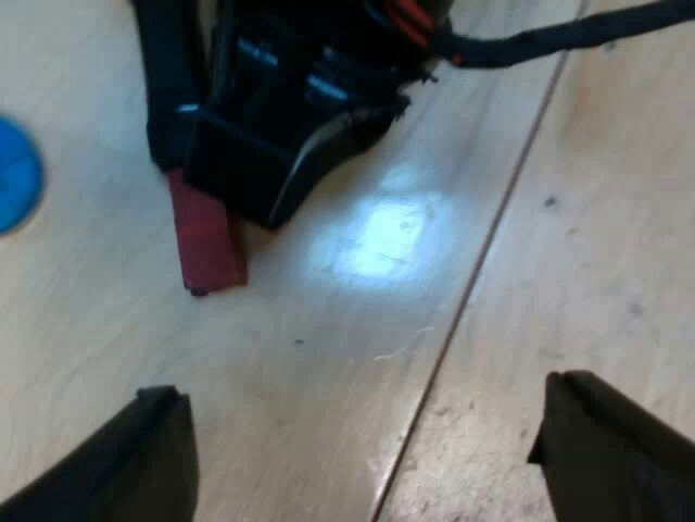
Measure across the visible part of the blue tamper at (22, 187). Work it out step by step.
Actual span: about 3.6 cm
Endpoints: (22, 126), (22, 222)
Span in pixels = 222 - 126 = 96 px
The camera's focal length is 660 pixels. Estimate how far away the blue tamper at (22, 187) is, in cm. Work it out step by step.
Distance = focal length * actual span / span in pixels = 660 * 3.6 / 96 = 24.8 cm
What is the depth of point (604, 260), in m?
0.268
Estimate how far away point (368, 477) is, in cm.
26.3
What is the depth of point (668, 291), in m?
0.269
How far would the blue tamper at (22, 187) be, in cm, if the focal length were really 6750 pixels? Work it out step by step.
Distance = focal length * actual span / span in pixels = 6750 * 3.6 / 96 = 253.1 cm
